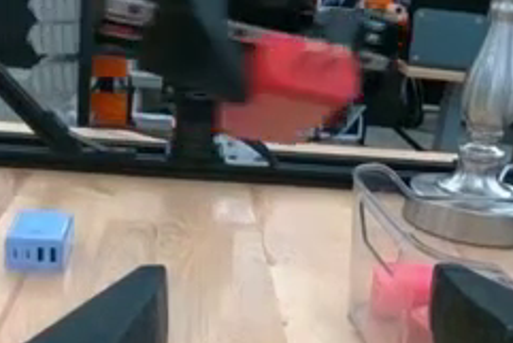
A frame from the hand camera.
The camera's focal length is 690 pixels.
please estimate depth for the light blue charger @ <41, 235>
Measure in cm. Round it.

52

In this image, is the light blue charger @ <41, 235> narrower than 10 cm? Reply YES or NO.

YES

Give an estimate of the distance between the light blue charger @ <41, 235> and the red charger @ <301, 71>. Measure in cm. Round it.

28

